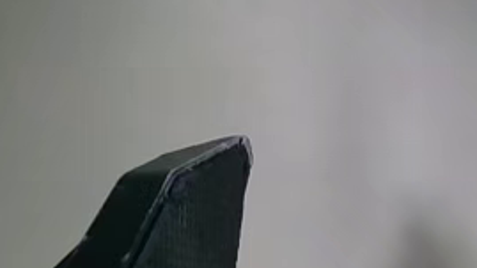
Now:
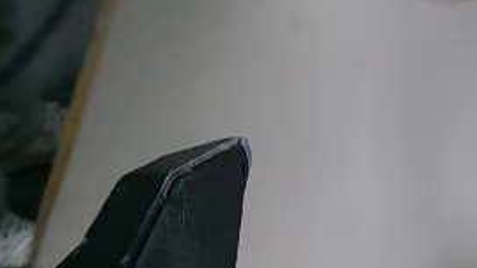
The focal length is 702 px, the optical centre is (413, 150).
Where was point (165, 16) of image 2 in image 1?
out of view
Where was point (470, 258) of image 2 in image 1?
[400, 181]
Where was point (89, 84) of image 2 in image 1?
out of view
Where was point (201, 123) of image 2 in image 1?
[75, 91]
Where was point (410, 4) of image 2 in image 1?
out of view
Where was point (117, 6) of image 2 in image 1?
out of view
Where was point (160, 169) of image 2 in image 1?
on the gripper
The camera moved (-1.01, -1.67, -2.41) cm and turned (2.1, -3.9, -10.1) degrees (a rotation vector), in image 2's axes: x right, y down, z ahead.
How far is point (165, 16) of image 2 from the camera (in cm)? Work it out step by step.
In image 1: out of view, so can't triangulate
Estimated depth ≈ 27.3 cm
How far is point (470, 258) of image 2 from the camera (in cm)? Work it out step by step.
In image 1: (400, 181)
Lens distortion: small
With the camera's turn undone = (400, 181) rotated by (-2.1, 3.9, 10.1) degrees = (440, 208)
Parallax in y = 208 - 258 = -50 px
Pixels from centre = 208 - 150 = 58 px
Depth = (focal length * move down - pixels from centre * move ahead) / parallax = (702 * (-1.67) - 58 * (-2.41)) / (-50) = (-1172.34 - (-139.78)) / (-50) = -1032.56 / (-50) = 20.7 cm
